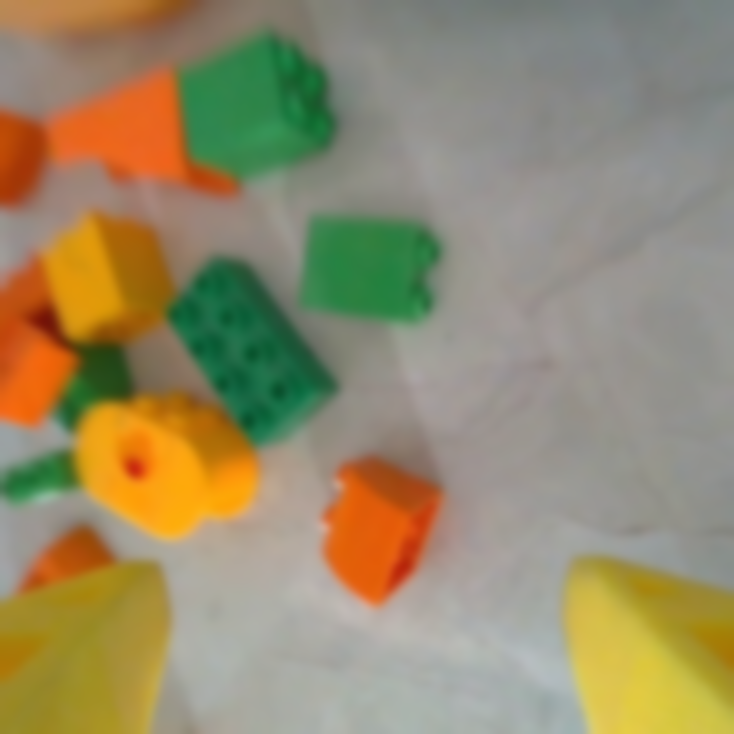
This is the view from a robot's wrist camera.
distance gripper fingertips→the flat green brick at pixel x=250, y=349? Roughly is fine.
Close to 13 centimeters.
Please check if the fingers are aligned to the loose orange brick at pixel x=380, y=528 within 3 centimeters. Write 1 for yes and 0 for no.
0
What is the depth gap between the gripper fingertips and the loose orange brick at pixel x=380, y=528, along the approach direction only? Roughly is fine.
About 7 centimeters.
